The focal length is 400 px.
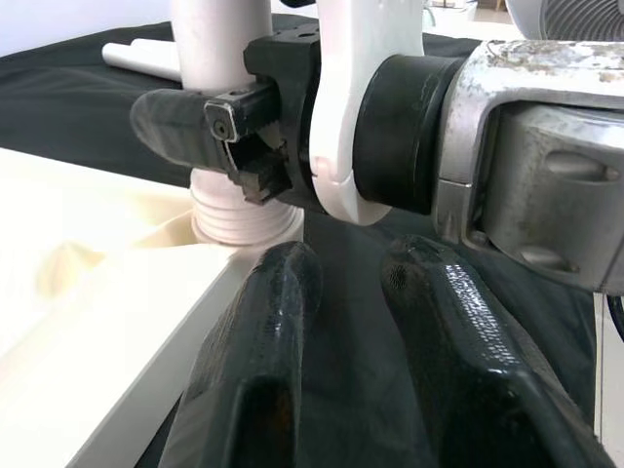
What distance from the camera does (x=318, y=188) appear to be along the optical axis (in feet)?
0.384

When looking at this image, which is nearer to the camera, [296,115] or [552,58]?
[552,58]

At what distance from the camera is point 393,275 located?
92 millimetres

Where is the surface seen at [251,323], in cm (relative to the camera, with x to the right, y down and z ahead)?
(-1.0, 1.5, 6.4)

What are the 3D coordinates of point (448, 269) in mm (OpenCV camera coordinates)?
(25, 7, 75)

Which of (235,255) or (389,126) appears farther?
(235,255)

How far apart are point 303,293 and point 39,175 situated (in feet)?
0.838

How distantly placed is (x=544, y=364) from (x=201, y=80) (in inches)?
5.77

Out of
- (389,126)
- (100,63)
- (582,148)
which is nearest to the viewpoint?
(582,148)

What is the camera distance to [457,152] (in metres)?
0.092

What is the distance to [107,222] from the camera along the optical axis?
235mm

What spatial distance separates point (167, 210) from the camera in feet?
0.769

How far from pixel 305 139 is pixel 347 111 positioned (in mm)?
17

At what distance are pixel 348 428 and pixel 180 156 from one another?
0.123 meters

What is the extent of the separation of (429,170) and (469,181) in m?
0.012

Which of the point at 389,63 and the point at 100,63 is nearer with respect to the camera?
the point at 389,63

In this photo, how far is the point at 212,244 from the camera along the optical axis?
19.6cm

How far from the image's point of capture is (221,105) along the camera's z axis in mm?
109

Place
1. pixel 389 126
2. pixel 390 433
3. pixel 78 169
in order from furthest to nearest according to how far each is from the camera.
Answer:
pixel 78 169
pixel 390 433
pixel 389 126

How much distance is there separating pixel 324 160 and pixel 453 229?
3.9 centimetres

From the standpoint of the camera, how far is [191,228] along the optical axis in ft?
0.711

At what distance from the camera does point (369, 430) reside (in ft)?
0.513

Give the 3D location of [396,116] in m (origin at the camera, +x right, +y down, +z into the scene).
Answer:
(0.021, -0.030, 0.102)
